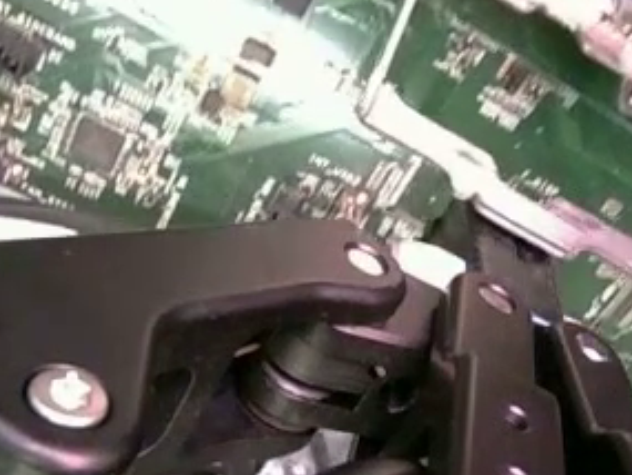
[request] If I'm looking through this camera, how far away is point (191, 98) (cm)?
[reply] 20.6 centimetres
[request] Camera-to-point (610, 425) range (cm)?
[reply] 10.8 centimetres
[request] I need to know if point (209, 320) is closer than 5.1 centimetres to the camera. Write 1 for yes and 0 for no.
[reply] 0
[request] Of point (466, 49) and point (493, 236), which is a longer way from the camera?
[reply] point (466, 49)
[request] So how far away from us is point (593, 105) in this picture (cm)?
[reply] 19.3 centimetres
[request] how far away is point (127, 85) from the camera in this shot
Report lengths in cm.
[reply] 20.6 centimetres
